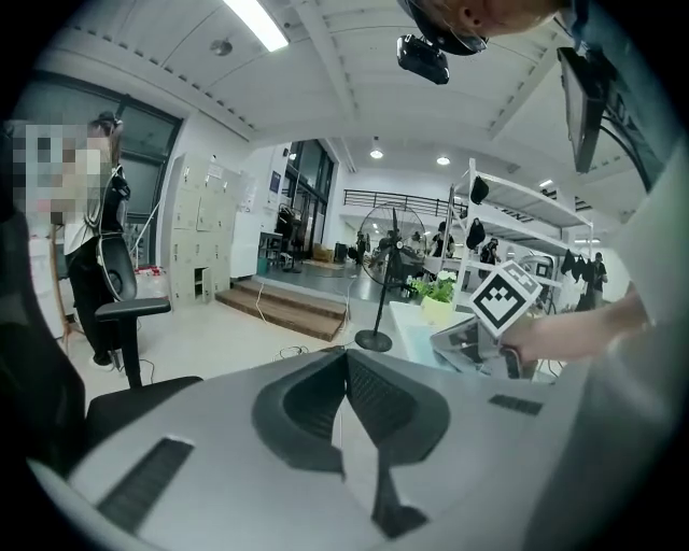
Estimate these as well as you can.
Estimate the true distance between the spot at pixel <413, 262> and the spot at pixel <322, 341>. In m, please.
1.218 meters
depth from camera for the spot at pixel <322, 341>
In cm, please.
155.5 centimeters
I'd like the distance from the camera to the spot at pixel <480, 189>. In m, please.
1.080 meters
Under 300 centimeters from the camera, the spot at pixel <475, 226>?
yes
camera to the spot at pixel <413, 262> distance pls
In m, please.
1.544 meters
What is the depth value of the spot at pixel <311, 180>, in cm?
525.7 centimeters
